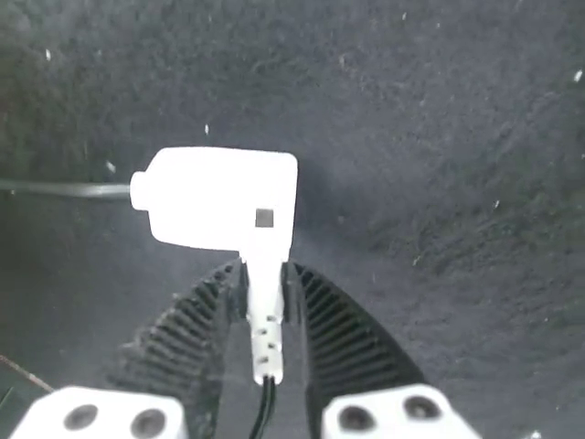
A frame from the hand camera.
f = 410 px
Q: Find the real distance, not the image one, between the slim white plug near [266, 320] and the white outlet socket block near [220, 196].
A: 4.1 cm.
Q: Estimate depth: pixel [267, 166].
A: 13.3 cm.
Q: How much more depth does the slim white plug near [266, 320] have than pixel [383, 345]?
A: 2.9 cm.
Q: What depth does the camera see the white outlet socket block near [220, 196] at?
A: 13.2 cm.
Q: How far is pixel [484, 73] from me, looking through this camera?
A: 11.9 cm.
Q: depth from camera for pixel [262, 207]
A: 13.0 cm.
